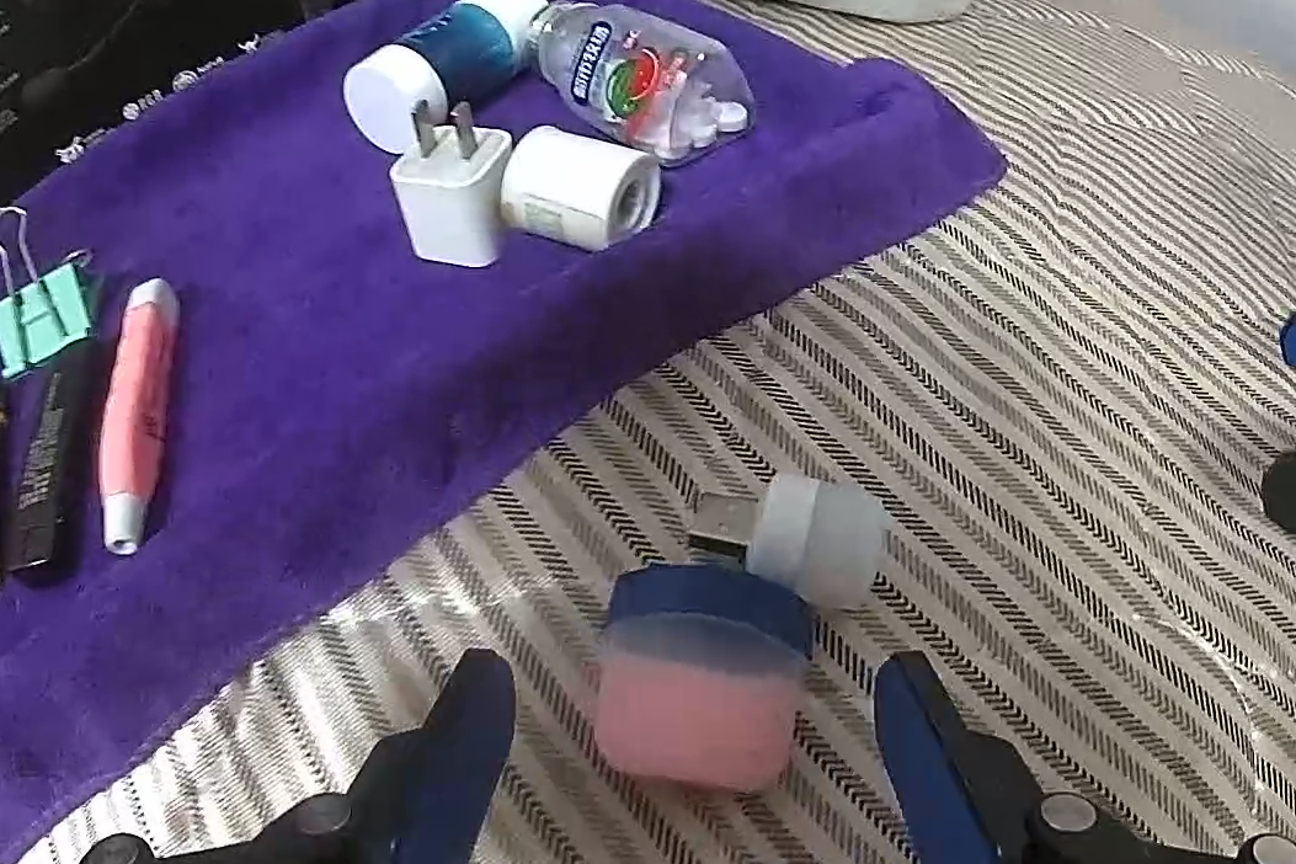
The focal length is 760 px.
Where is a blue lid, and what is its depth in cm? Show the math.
Pixel: (696, 586)
Opposite edges: (614, 585), (810, 619)
Size in the image = √((810 − 614)² + (619 − 585)²) = 199 px
True size ≈ 3.4 cm
Distance from the camera = focal length × true size ÷ size in the image = 760 × 3.4 ÷ 199 = 13.0 cm
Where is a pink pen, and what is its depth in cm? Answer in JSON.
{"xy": [142, 369], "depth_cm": 15.8}
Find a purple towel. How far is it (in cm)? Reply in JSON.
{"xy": [278, 264], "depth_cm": 19.7}
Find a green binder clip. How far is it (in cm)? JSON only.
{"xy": [53, 308], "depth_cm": 17.5}
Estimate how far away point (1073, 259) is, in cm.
20.0
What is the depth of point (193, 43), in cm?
24.4
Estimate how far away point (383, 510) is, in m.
0.138
